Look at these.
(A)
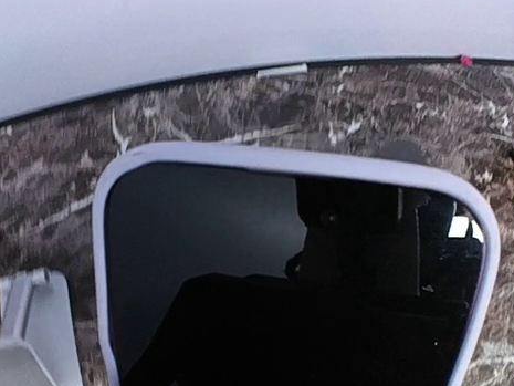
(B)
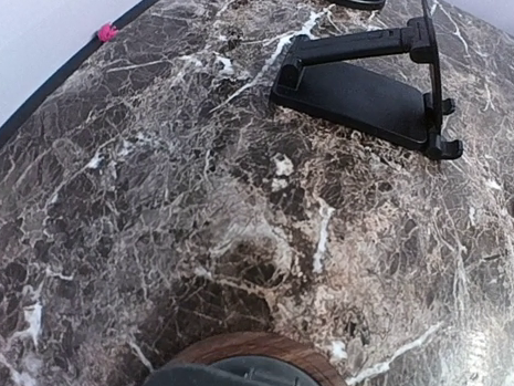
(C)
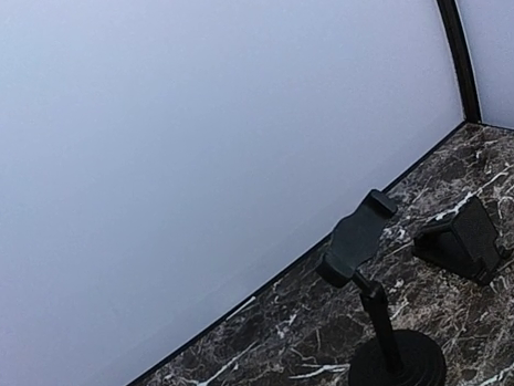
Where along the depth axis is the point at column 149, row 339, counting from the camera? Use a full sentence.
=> The point at column 149, row 339 is at a depth of 555 mm.
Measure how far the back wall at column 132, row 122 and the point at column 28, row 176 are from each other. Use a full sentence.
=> The estimated distance from the point at column 28, row 176 to the back wall at column 132, row 122 is 155 mm.
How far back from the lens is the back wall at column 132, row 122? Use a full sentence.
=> The back wall at column 132, row 122 is at a depth of 477 mm.
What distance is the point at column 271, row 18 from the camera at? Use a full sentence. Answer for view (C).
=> The point at column 271, row 18 lies at roughly 532 mm from the camera.
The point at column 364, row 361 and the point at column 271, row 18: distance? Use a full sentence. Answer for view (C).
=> Between the point at column 364, row 361 and the point at column 271, row 18, the distance is 486 mm.
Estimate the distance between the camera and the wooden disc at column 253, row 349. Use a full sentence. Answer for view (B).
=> Seen from the camera, the wooden disc at column 253, row 349 lies at a depth of 150 mm.
